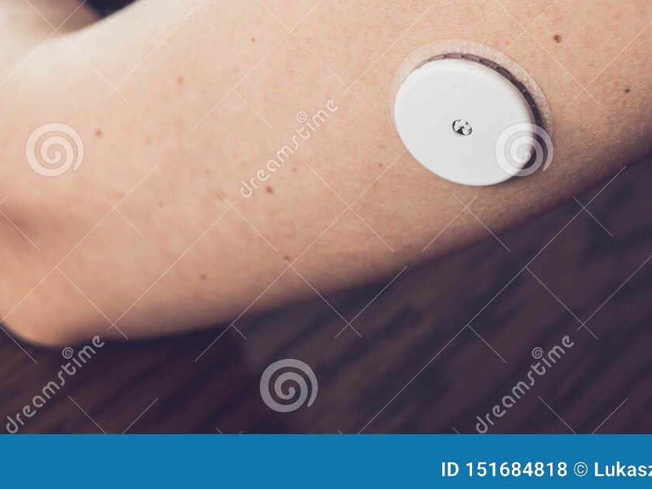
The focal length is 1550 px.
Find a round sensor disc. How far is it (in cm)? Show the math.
Location: (462, 120)
Opposite edges: (403, 81), (527, 162)
Size in pixels = √((527 - 403)² + (162 - 81)²) = 148 px
Real size ≈ 3.4 cm
Distance from the camera = focal length · real size / size in pixels = 1550 · 3.4 / 148 = 35.6 cm
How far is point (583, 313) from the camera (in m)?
0.47
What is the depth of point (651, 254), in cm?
49.0
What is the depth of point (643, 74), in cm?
34.4
